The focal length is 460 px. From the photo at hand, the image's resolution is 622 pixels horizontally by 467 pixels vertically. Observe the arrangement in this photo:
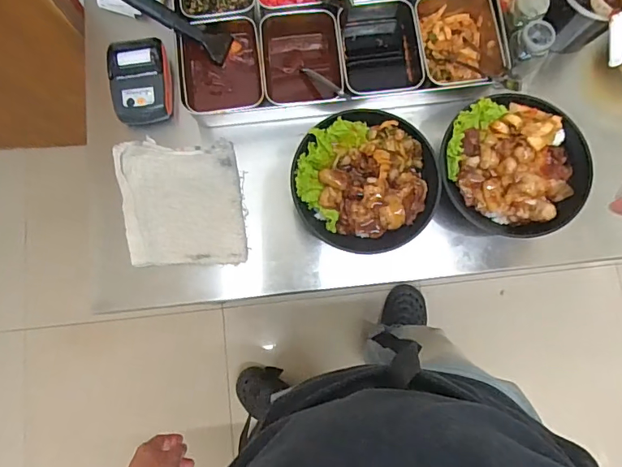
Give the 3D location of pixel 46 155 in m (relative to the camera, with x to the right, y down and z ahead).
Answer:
(-0.828, -0.244, 1.404)

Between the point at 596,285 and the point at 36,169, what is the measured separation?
1727 mm

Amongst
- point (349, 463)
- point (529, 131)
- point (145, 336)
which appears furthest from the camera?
point (145, 336)

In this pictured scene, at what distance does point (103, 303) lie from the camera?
5.539 feet

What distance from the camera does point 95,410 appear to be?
1.415 metres

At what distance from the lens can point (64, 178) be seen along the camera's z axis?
1.467 m

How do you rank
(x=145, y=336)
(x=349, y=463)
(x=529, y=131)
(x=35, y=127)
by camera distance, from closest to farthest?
(x=349, y=463)
(x=529, y=131)
(x=35, y=127)
(x=145, y=336)

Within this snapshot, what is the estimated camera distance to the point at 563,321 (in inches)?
55.70

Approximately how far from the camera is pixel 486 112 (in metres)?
0.583

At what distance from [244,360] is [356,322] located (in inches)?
13.74

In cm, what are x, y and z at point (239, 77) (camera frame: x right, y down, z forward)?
(-9.8, -21.5, 62.4)

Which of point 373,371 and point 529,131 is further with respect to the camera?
point 529,131

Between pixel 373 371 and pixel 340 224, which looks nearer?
pixel 373 371

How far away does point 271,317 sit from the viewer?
54.09 inches

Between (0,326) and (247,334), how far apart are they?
2.693ft

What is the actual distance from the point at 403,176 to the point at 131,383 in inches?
48.53

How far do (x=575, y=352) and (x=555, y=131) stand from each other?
1.076 m

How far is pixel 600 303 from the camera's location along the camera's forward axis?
139.0 centimetres

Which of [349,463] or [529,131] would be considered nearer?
[349,463]

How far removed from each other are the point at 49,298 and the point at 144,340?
0.388 metres

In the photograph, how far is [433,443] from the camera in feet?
0.923

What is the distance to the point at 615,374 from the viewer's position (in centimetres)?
136.9

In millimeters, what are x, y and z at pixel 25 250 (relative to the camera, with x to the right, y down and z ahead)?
(-906, 54, 1432)
